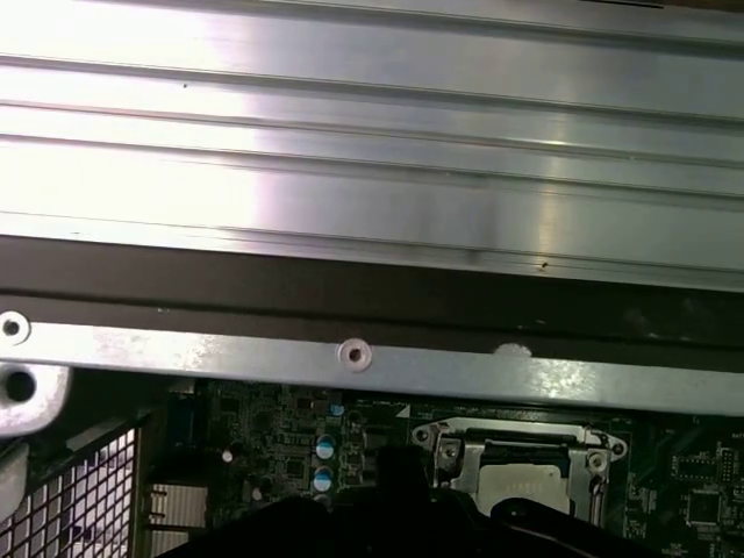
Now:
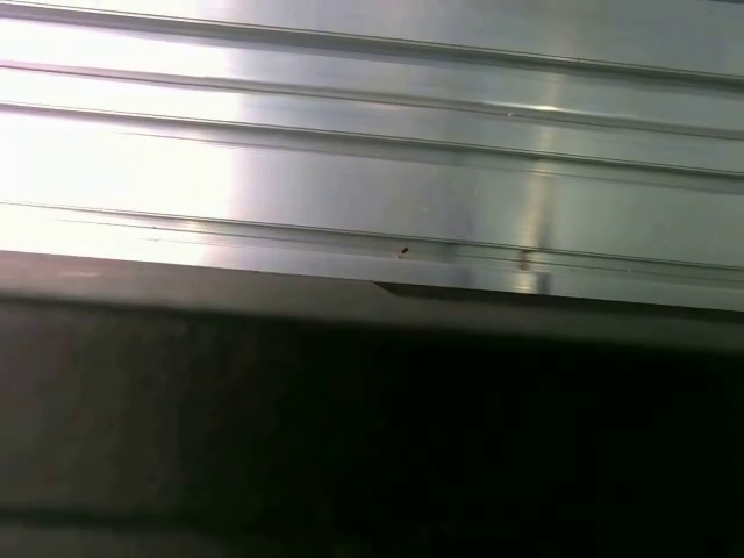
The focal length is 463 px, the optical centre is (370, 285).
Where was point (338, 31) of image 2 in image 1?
[510, 99]
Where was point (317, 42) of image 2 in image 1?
[493, 106]
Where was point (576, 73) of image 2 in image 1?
[690, 129]
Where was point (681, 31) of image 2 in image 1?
out of view
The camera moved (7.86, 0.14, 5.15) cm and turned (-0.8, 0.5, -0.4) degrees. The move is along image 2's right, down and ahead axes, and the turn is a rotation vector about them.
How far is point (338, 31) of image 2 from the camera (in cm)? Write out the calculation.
In image 1: (510, 99)
Lens distortion: small
Without the rotation = (510, 99) rotated by (0.8, -0.5, 0.4) degrees = (508, 93)
Parallax in x = 508 - 338 = 170 px
Pixels from centre = 508 - 370 = 138 px
Depth = (focal length * move right - pixels from centre * move ahead) / parallax = (463 * 7.86 - 138 * 5.15) / 170 = (3639.18 - 710.7) / 170 = 2928.48 / 170 = 17.2 cm
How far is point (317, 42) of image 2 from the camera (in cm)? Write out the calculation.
In image 1: (493, 106)
Lens distortion: small
Without the rotation = (493, 106) rotated by (0.8, -0.5, 0.4) degrees = (491, 100)
Parallax in x = 491 - 317 = 174 px
Pixels from centre = 491 - 370 = 121 px
Depth = (focal length * move right - pixels from centre * move ahead) / parallax = (463 * 7.86 - 121 * 5.15) / 174 = (3639.18 - 623.15) / 174 = 3016.03 / 174 = 17.3 cm
